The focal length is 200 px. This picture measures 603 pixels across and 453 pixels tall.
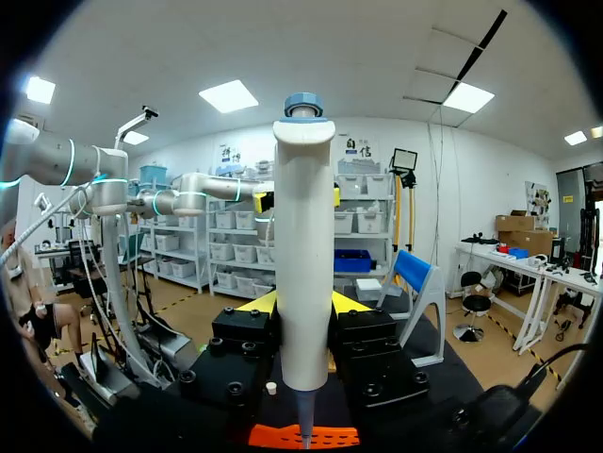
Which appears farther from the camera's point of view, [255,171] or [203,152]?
[203,152]

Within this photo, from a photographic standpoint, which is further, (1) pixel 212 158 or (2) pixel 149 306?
(1) pixel 212 158

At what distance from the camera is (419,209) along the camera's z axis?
8.092 feet

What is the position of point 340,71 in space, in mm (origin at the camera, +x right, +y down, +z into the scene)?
(362, -1542, 1617)

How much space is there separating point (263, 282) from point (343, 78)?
258.8cm

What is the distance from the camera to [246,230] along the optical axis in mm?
2363

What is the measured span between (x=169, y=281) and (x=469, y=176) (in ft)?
17.262

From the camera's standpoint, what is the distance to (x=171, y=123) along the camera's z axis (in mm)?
2433

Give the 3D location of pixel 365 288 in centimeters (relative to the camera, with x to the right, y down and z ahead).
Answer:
(26.4, 30.1, 82.1)

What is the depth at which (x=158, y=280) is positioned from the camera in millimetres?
2665

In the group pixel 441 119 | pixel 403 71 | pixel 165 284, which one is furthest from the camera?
pixel 165 284

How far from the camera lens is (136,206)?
723mm

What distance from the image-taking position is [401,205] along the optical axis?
2.475 m

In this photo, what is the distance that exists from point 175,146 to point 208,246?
242.7 centimetres

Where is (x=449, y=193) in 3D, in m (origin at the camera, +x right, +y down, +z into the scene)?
(2.146, -0.392, 2.376)

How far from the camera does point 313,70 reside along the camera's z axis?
5.370ft

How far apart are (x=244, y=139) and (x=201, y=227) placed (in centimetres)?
157.4

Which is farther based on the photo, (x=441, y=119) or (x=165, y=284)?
(x=165, y=284)

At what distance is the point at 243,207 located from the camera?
113.17 inches

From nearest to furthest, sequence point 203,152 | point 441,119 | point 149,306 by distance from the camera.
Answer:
point 149,306, point 441,119, point 203,152

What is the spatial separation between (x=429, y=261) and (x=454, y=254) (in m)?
0.479

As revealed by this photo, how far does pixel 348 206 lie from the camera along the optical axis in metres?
2.510

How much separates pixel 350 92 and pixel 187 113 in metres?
2.318
